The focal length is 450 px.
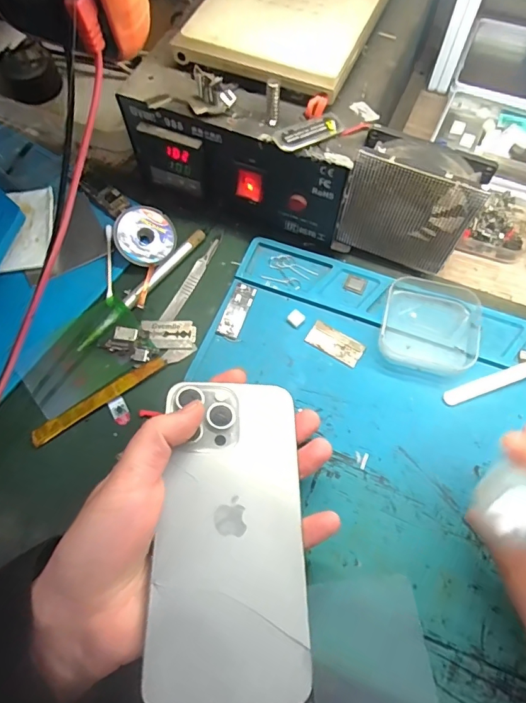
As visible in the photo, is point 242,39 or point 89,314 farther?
point 89,314

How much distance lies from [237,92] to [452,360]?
8.88 inches

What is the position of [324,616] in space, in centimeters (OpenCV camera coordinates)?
(2.9, 12.7, 21.2)

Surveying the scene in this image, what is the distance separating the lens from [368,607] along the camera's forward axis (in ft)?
0.703

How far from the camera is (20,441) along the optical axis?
0.289 meters

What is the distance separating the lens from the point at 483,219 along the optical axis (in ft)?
1.124

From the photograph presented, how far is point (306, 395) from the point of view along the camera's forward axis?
29.7 cm

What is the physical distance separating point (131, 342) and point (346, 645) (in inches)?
8.70

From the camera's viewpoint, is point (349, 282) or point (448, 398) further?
point (349, 282)

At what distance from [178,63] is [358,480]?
0.289m

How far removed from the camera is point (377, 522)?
0.264 metres

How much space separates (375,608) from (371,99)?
0.974 ft

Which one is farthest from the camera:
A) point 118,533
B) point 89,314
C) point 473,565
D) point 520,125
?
point 520,125

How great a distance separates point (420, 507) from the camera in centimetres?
26.8

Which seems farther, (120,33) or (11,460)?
(11,460)

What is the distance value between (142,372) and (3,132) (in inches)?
9.84

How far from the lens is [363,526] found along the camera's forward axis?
0.263 m

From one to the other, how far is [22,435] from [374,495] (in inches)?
9.01

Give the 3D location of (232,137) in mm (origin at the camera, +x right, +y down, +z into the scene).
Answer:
(-19, -135, 284)

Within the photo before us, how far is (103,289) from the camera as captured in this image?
1.091 feet

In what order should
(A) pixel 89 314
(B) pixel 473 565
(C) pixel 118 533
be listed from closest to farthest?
(C) pixel 118 533 → (B) pixel 473 565 → (A) pixel 89 314

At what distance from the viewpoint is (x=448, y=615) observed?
0.243 m

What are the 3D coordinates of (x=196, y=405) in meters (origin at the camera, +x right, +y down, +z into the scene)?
(-0.036, 0.029, 0.241)
